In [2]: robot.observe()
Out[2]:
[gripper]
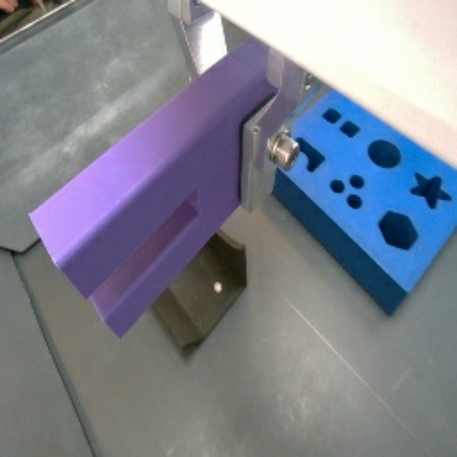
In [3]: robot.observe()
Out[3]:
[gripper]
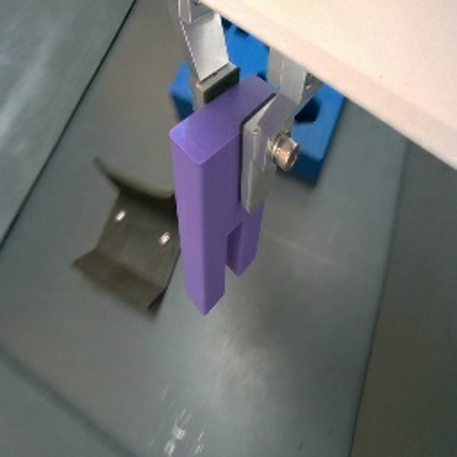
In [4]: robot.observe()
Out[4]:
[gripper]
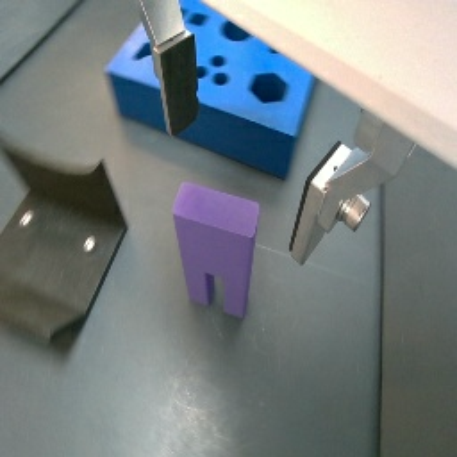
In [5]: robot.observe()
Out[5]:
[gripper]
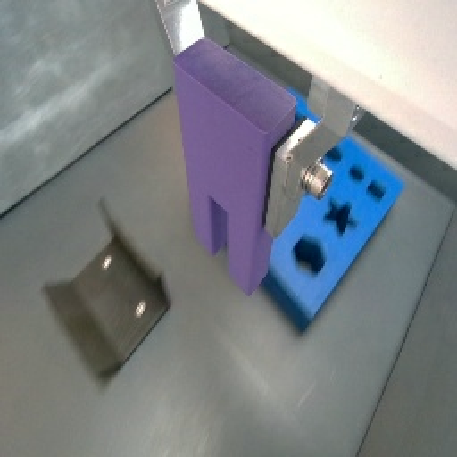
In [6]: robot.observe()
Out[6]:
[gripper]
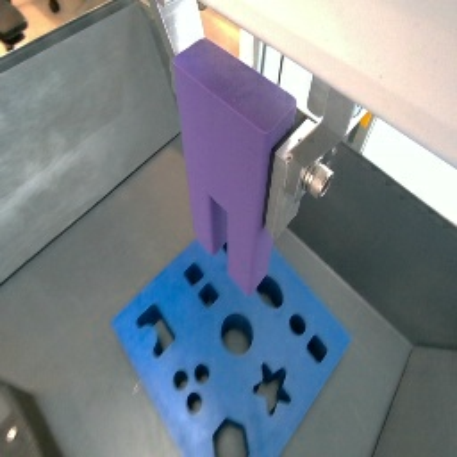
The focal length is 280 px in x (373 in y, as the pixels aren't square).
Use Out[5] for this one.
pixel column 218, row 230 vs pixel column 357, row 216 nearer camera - Pixel column 218, row 230
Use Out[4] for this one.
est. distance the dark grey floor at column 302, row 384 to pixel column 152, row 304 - 13.8 cm
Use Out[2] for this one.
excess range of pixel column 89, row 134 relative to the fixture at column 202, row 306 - 10.7 cm
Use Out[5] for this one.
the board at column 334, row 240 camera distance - 36.6 cm
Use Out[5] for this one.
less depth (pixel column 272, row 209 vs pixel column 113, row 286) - Pixel column 272, row 209
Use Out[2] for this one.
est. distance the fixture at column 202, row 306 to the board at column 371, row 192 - 24.4 cm
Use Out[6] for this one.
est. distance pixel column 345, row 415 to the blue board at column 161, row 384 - 24.6 cm
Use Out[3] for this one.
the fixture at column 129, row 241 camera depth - 39.0 cm
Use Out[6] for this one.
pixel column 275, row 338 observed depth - 36.4 cm
